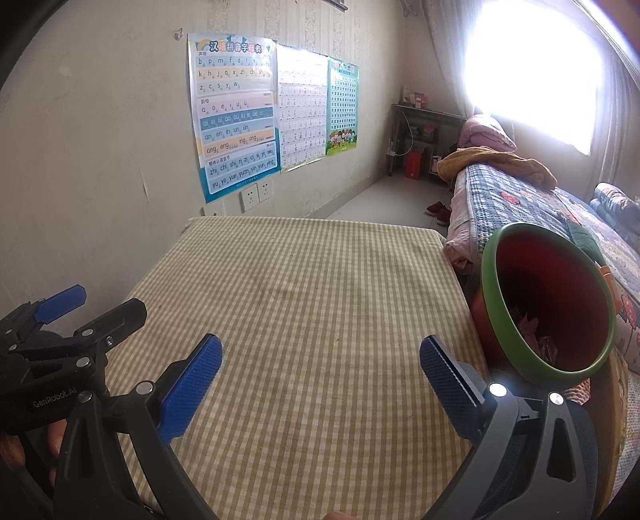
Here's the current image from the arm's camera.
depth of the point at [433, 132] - 2.016 meters
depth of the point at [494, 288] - 0.219 meters
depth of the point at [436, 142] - 2.075 meters
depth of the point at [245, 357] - 0.259 meters
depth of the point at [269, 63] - 0.677 meters
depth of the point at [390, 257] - 0.406 meters
